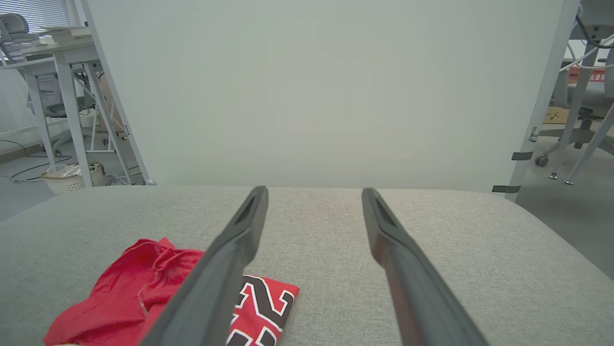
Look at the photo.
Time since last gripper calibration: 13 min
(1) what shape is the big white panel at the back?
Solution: Flat and roughly rectangular
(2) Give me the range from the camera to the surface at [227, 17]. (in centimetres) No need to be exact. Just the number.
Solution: 60
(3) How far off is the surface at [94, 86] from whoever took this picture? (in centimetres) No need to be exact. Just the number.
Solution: 132
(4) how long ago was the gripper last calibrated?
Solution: It was last calibrated 13 min ago.
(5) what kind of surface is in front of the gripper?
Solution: It's a flat, light grey surface with a speckled, carpet-like texture.
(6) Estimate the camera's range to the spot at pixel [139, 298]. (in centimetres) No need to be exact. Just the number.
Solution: 23
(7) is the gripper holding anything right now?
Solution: No, the jaws are open with nothing between them.
